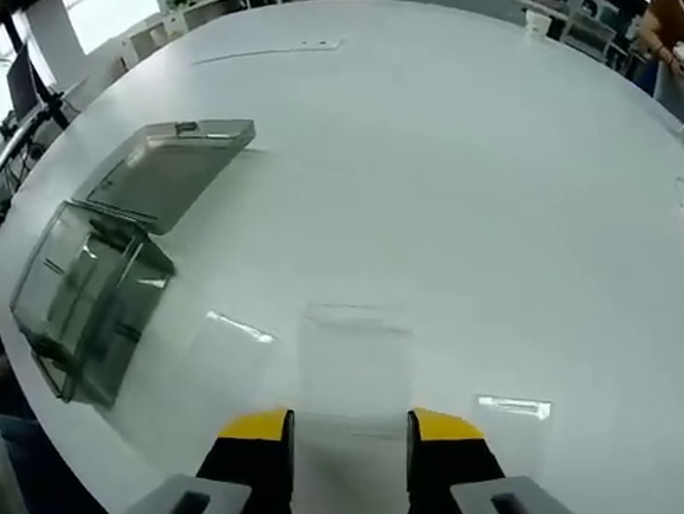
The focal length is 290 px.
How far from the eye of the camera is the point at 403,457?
11.2cm

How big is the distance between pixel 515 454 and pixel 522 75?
47.0 cm

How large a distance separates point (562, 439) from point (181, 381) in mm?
220

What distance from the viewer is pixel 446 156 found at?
21.3 centimetres

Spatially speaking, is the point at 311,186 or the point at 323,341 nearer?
the point at 323,341

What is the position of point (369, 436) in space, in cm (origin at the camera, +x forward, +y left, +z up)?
(11.9, -1.3, -8.5)

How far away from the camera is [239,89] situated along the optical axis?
0.32m

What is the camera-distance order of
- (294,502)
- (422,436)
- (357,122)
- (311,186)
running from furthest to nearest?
(357,122)
(311,186)
(294,502)
(422,436)

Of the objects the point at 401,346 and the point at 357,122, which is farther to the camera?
the point at 357,122

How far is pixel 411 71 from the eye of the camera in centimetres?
30.4

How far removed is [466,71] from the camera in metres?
0.31

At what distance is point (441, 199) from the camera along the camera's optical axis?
190 millimetres

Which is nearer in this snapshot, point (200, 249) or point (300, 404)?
point (300, 404)

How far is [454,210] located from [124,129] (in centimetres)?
46.6

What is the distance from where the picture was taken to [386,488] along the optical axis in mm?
105

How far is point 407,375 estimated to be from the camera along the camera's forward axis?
13.4 cm

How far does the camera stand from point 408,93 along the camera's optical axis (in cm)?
27.0

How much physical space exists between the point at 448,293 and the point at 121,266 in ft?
0.61

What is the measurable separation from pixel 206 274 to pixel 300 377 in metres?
0.09

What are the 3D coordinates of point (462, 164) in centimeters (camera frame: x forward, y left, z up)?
(20.7, -9.3, 7.3)

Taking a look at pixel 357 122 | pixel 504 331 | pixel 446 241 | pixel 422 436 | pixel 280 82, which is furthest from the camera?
pixel 280 82

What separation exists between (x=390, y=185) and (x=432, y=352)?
0.12m

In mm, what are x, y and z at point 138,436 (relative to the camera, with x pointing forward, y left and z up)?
(120, 126, -106)
